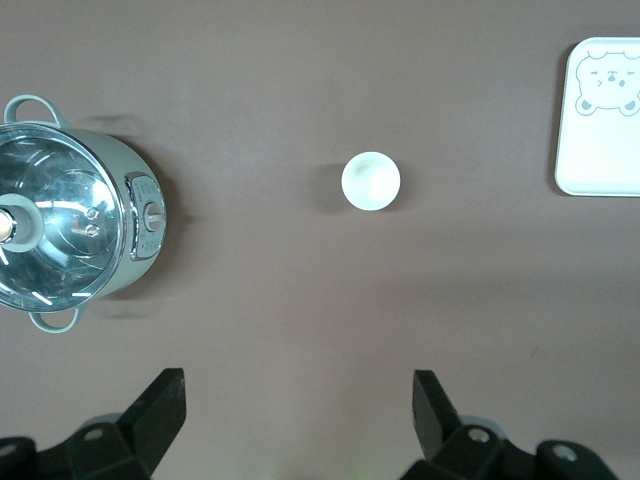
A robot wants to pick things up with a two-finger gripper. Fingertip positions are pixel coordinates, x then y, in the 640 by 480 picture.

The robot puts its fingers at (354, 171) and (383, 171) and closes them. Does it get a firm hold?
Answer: No

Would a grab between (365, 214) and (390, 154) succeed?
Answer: Yes

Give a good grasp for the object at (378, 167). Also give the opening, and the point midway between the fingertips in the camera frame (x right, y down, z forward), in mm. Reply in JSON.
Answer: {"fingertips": [[365, 150], [371, 213]], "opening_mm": 90, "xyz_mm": [65, -89, 553]}

